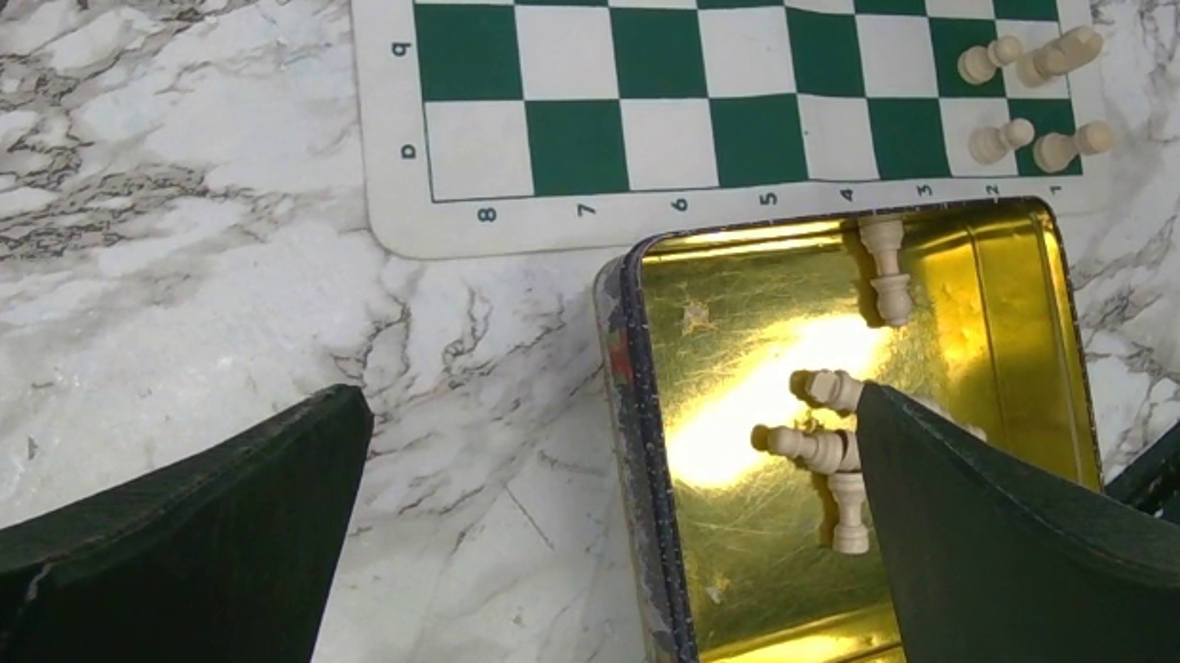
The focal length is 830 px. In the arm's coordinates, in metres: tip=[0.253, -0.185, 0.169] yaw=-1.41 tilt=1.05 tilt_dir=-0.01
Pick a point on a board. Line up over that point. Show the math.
Board: at (662, 21)
Where the gripper would land: (505, 414)
Gap right in the picture ≈ 0.056 m
Gap up in the picture ≈ 0.154 m
Picture right, in the arm's axes = (cos(yaw), sin(yaw)) = (cos(-1.41), sin(-1.41)) = (0.160, -0.987)
Picture up, in the arm's axes = (-sin(yaw), cos(yaw)) = (0.987, 0.160)
Move = gap right × picture right + gap up × picture up = 0.056 × (0.160, -0.987) + 0.154 × (0.987, 0.160) = (0.161, -0.031) m
New position = tip + move = (0.253, -0.185) + (0.161, -0.031) = (0.414, -0.216) m
Distance to move = √(0.161² + (-0.031)²) = 0.164 m
Lined up to begin with (within 0.02 m)? 0.164 ≥ 0.02, so no
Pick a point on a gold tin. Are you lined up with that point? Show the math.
Gold tin: at (734, 306)
Where the gripper would land: (505, 414)
Gap right in the picture ≈ 0.087 m
Gap up in the picture ≈ 0.042 m
Picture right, in the arm's axes = (cos(yaw), sin(yaw)) = (cos(-1.41), sin(-1.41)) = (0.160, -0.987)
Picture up, in the arm's axes = (-sin(yaw), cos(yaw)) = (0.987, 0.160)
Move = gap right × picture right + gap up × picture up = 0.087 × (0.160, -0.987) + 0.042 × (0.987, 0.160) = (0.055, -0.079) m
New position = tip + move = (0.253, -0.185) + (0.055, -0.079) = (0.308, -0.264) m
Distance to move = √(0.055² + (-0.079)²) = 0.096 m
Lined up (within 0.02 m)? 0.096 ≥ 0.02, so no
